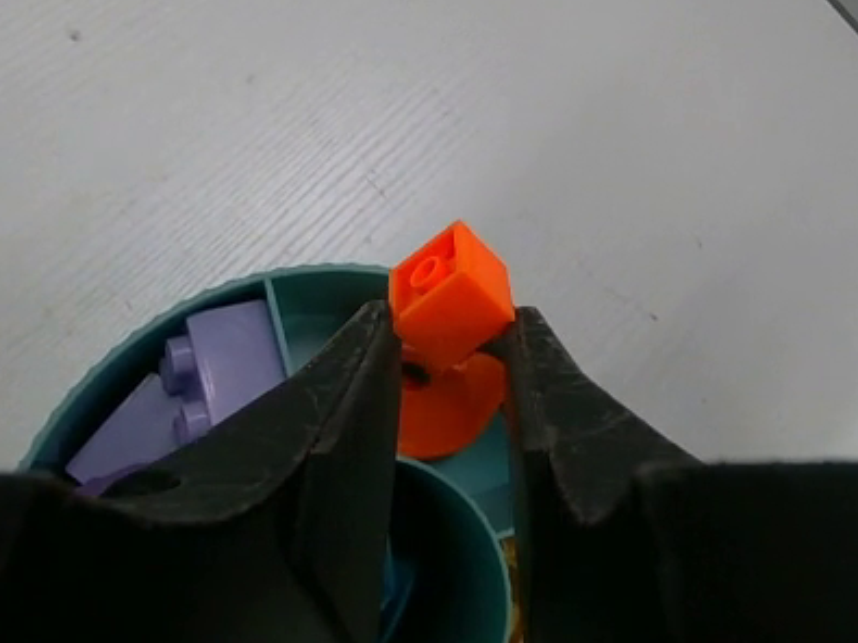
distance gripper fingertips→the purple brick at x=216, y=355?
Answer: Approx. 75 millimetres
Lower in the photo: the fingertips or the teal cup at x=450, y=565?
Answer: The teal cup at x=450, y=565
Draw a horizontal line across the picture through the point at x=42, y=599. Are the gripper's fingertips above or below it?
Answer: Above
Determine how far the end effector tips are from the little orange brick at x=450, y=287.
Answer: Approx. 16 millimetres
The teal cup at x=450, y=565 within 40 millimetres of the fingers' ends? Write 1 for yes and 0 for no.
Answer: 0
